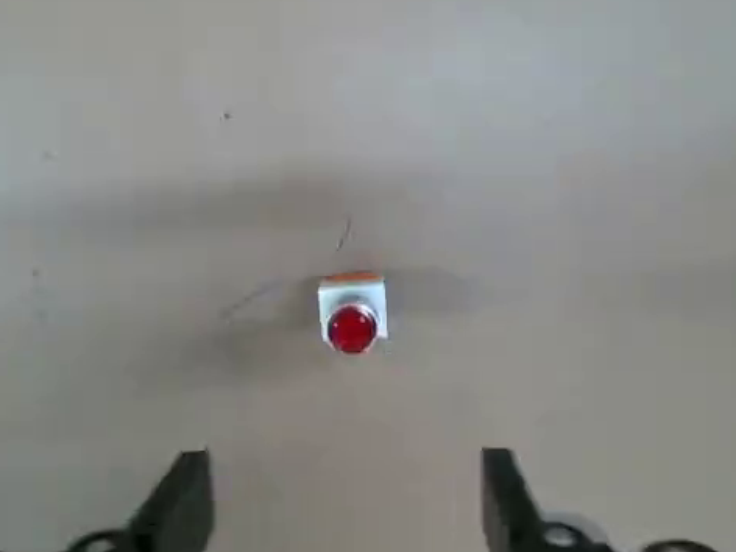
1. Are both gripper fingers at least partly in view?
Yes, both are partly visible.
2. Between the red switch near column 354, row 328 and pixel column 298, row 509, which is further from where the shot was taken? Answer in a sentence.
I think pixel column 298, row 509.
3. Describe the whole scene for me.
A small pale block with a shiny red round part, like a button, sits on a plain beige-grey surface with a few dark marks. Two dark gripper fingers reach in from the bottom edge. Nothing else is on the surface around the block.
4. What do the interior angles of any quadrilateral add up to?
They add up to 360 degrees.
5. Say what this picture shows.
A robot gripper's view of a small pale object with a round red button-like part on a plain, light surface.
